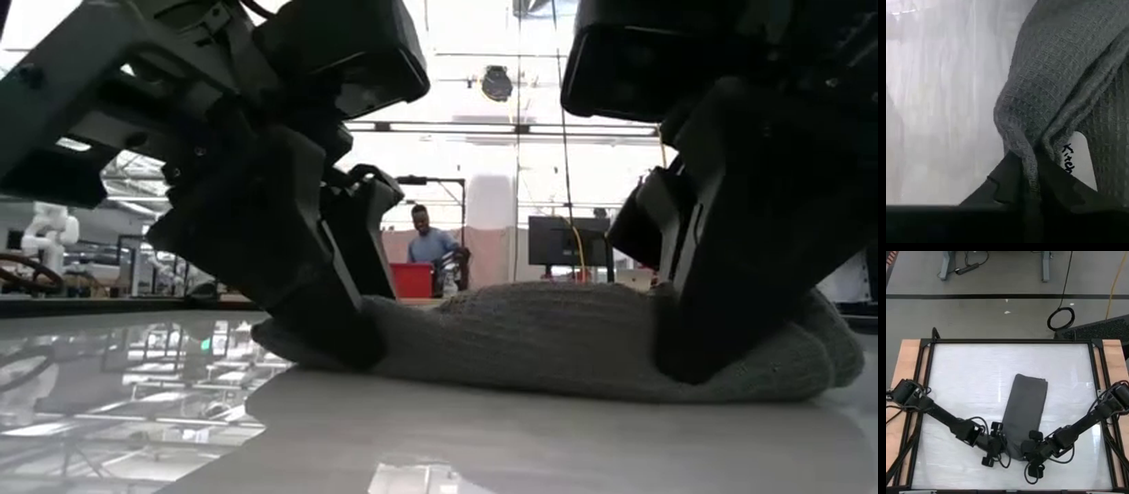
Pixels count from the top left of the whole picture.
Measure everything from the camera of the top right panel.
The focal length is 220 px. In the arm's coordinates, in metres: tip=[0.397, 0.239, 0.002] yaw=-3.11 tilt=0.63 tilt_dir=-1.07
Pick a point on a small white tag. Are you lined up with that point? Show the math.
Small white tag: at (1077, 156)
Where the gripper would land if lowered vertically: (1026, 157)
Error right in the picture ~ 0.024 m
Error up in the picture ~ 0.000 m
Picture right, in the arm's axes = (cos(yaw), sin(yaw)) = (cos(-3.11), sin(-3.11)) = (-1.000, -0.032)
Picture up, in the arm's axes = (-sin(yaw), cos(yaw)) = (0.032, -1.000)
Move = error right * picture right + error up * picture up = 0.024 * (-1.000, -0.032) + 0.000 * (0.032, -1.000) = (-0.024, -0.001) m
Target = tip + move = (0.397, 0.239) + (-0.024, -0.001) = (0.373, 0.238) m
Length of the move = sqrt((-0.024)**2 + (-0.001)**2) = 0.024 m
Lined up (within 0.02 m)? 0.024 >= 0.02, so no
